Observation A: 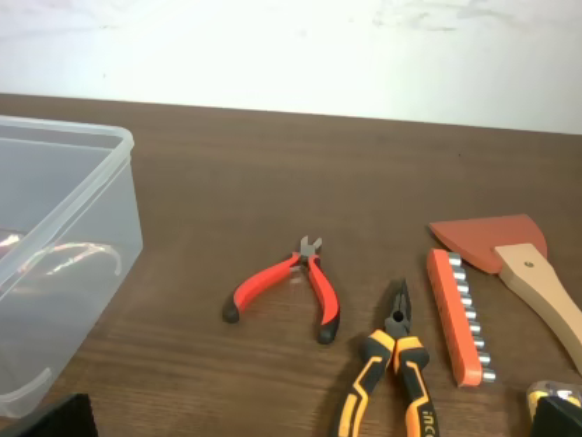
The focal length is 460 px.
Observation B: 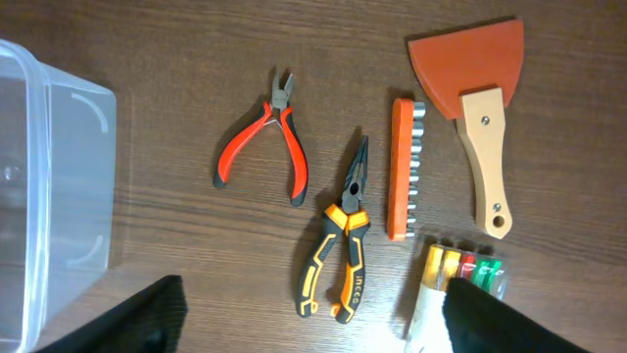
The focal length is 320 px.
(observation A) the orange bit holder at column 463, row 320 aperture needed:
2.4 cm
